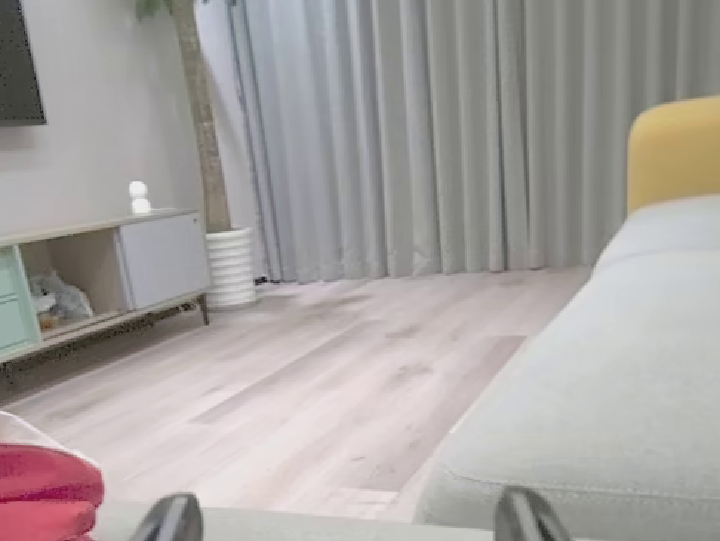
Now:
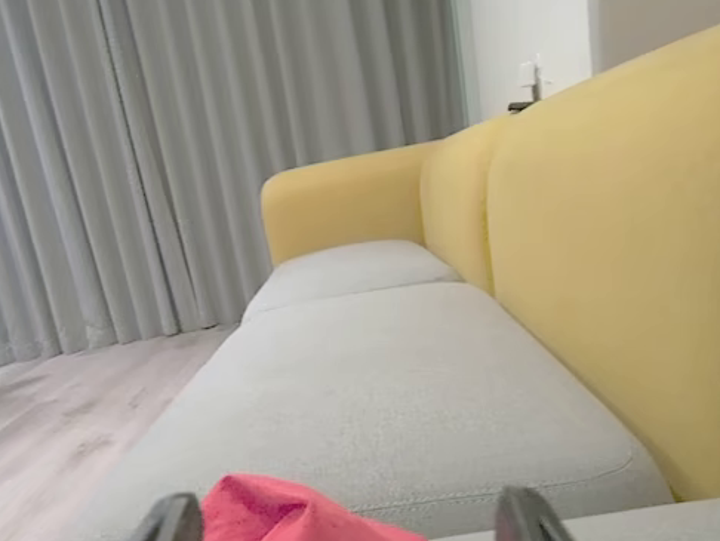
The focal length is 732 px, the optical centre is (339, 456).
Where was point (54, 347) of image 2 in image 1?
[381, 269]
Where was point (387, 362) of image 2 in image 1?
out of view
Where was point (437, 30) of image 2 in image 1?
out of view
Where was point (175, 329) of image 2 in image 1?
[502, 266]
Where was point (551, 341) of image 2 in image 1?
out of view
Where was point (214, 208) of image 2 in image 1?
[569, 141]
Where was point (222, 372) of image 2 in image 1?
[600, 317]
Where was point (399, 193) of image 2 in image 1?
out of view
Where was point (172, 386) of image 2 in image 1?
[495, 324]
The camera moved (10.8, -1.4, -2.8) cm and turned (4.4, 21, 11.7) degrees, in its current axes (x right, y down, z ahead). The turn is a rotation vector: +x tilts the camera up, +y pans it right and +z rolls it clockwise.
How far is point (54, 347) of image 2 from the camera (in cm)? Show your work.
Match in image 1: (381, 269)
Lens distortion: small
Without the rotation = (381, 269) rotated by (-4.4, -21, -11.7) degrees = (73, 343)
Disparity in x = 73 - 54 = 19 px
Pixels from centre = 73 - 339 = -266 px
Depth = (focal length * move right - pixels from centre * move ahead) / disparity = (732 * 10.8 - (-266) * (-2.8)) / 19 = (7905.6 - 744.8) / 19 = 7160.8 / 19 = 376.9 cm
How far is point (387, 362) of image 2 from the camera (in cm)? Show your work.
Match in image 1: out of view, so can't triangulate
Depth by eye: about 93.3 cm
